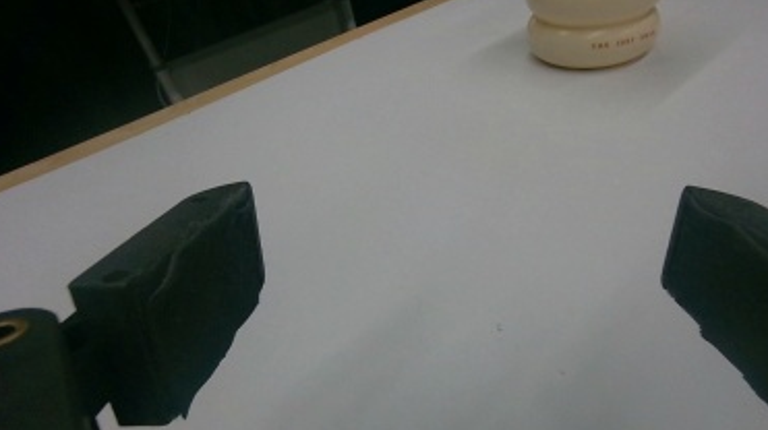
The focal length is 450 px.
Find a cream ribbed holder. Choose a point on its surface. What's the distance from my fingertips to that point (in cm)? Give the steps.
Where the fingertips would meet: pixel (470, 231), depth ≈ 11.2 cm
Cream ribbed holder: pixel (593, 25), depth ≈ 32.9 cm
Ahead = object depth - fingertip depth = 32.9 - 11.2 = 21.7 cm
Right of the fingertips ≈ 11.0 cm
Down from the fingertips ≈ -14.8 cm
Distance = √(ahead² + right² + down²) = √(21.7² + 11.0² + (-14.8)²) = 28.5 cm
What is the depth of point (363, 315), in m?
0.20
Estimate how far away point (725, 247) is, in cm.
7.7
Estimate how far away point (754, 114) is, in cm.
27.3
